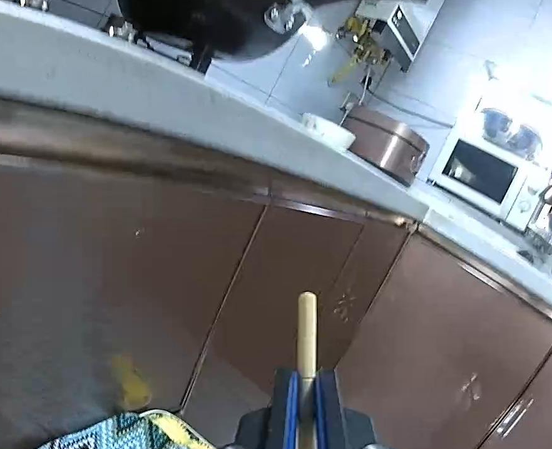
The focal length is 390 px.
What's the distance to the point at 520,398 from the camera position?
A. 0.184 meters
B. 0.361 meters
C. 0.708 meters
C.
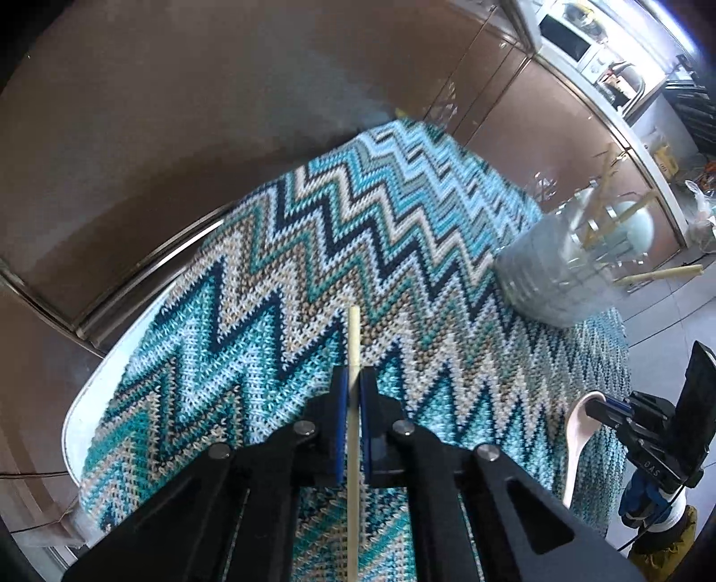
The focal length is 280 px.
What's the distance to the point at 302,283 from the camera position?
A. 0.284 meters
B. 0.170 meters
B.
